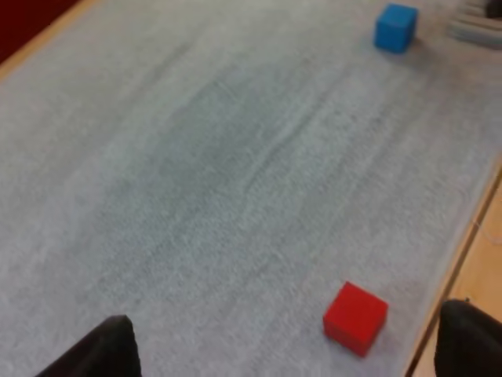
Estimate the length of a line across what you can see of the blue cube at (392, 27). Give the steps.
True size ≈ 5.0 cm
Edges: (375, 23), (413, 33)
Size in the image = √((413 − 375)² + (33 − 23)²) = 39 px
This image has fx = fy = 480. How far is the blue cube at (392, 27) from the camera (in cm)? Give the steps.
Distance = focal length × true size / size in the image = 480 × 5.0 / 39 = 61.5 cm
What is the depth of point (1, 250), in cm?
52.2
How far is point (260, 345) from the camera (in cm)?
41.9
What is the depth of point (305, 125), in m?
0.563
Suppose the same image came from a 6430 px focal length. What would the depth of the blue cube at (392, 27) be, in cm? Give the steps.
Distance = focal length × true size / size in the image = 6430 × 5.0 / 39 = 824.4 cm
